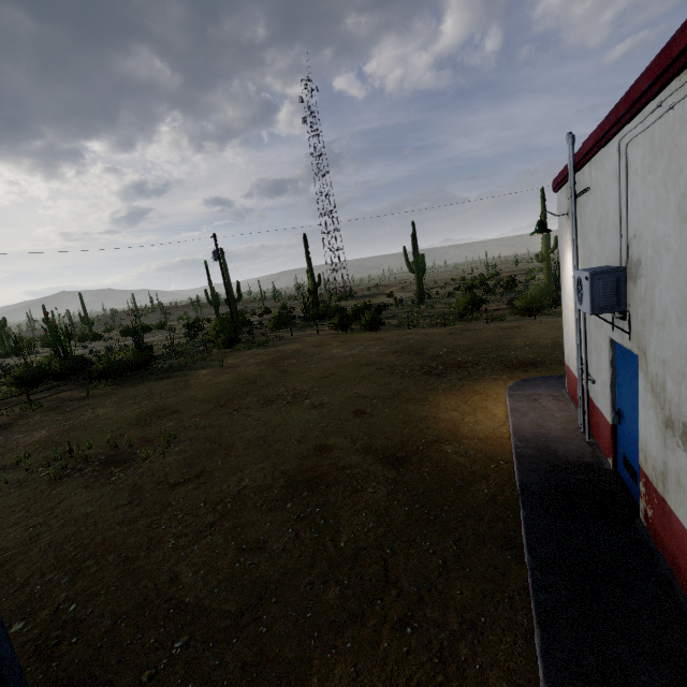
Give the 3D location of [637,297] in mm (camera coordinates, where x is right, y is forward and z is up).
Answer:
(3392, 3969, 527)

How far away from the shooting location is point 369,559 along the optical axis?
4520 millimetres

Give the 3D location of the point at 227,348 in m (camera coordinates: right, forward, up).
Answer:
(-8.78, 25.91, -0.36)

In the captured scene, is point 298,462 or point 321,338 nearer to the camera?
point 298,462

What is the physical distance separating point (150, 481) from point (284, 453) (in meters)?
2.95

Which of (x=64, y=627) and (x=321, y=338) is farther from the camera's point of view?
(x=321, y=338)

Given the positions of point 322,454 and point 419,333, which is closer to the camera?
point 322,454

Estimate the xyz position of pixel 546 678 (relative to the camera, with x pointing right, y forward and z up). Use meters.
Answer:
(1.75, 2.96, -2.89)

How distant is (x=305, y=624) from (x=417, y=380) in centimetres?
834

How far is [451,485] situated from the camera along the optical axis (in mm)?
5836

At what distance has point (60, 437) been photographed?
11.4m

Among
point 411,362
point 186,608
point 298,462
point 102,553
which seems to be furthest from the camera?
point 411,362

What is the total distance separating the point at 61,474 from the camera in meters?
8.61

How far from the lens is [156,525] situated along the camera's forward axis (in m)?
5.96

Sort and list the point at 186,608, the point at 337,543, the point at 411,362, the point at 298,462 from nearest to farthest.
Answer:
the point at 186,608 < the point at 337,543 < the point at 298,462 < the point at 411,362

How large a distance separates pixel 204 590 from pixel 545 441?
620 cm

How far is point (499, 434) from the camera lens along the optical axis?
7285 mm

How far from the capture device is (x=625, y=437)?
195 inches

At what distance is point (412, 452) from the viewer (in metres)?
7.02

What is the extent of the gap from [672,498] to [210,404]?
40.5 feet

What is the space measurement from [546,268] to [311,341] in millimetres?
27074

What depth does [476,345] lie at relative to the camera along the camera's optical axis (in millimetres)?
14883

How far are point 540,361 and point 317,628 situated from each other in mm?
10573
